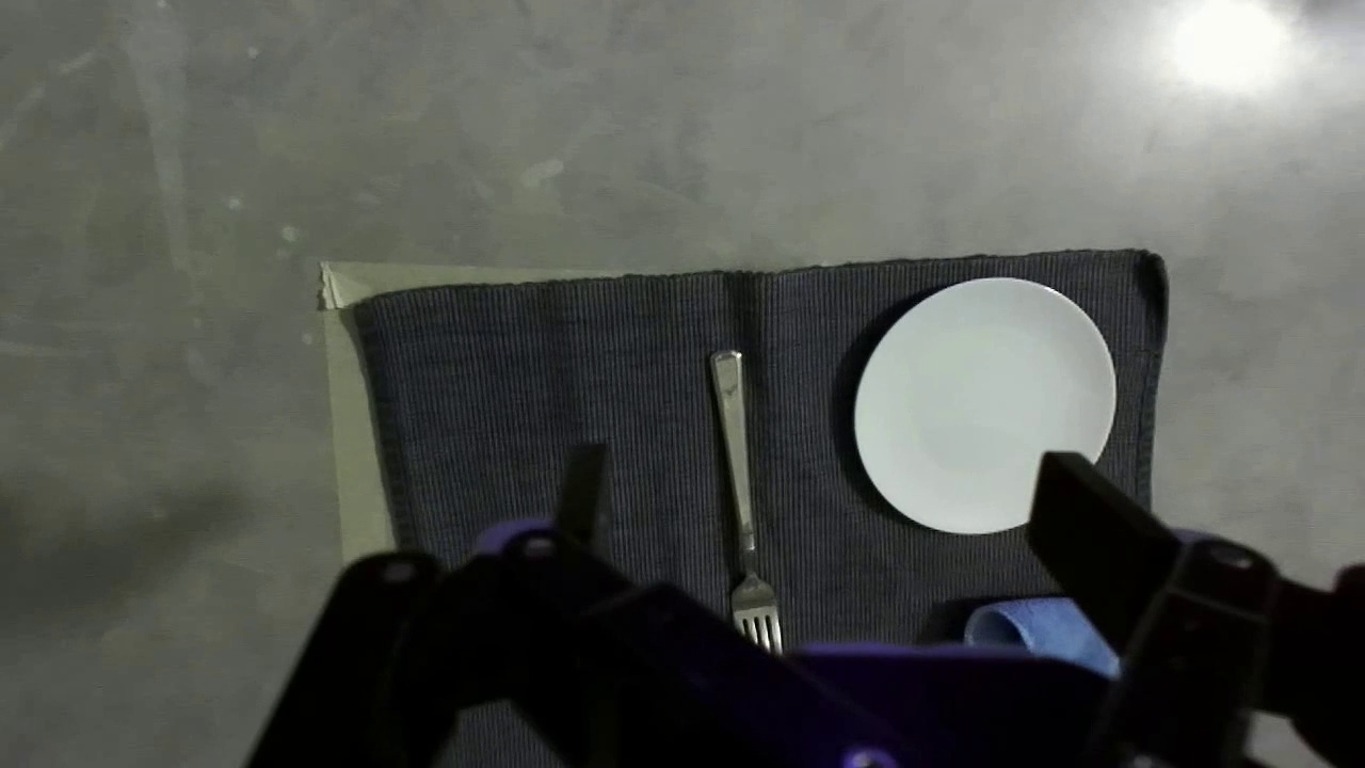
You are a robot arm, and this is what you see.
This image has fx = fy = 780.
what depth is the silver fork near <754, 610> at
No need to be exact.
~43 cm.
